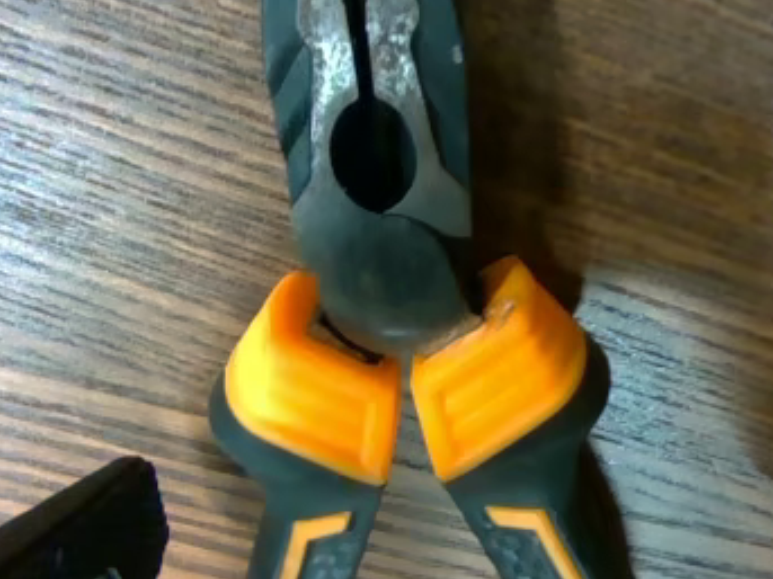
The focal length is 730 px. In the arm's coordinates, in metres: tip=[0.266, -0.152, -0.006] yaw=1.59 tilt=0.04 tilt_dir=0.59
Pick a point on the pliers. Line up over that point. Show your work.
Pliers: at (388, 307)
Spot straight below the gripper: (473, 498)
Error right in the image ≈ -0.008 m
Error up in the image ≈ 0.035 m
Image right, in the arm's axes = (cos(yaw), sin(yaw)) = (cos(1.59), sin(1.59)) = (-0.019, 1.000)
Image up, in the arm's axes = (-sin(yaw), cos(yaw)) = (-1.000, -0.019)
Move = error right × image right + error up × image up = -0.008 × (-0.019, 1.000) + 0.035 × (-1.000, -0.019) = (-0.035, -0.009) m
Target = tip + move = (0.266, -0.152) + (-0.035, -0.009) = (0.231, -0.161) m
Distance to move = √((-0.035)² + (-0.009)²) = 0.036 m
Already lined up (within 0.02 m)? 0.036 ≥ 0.02, so no
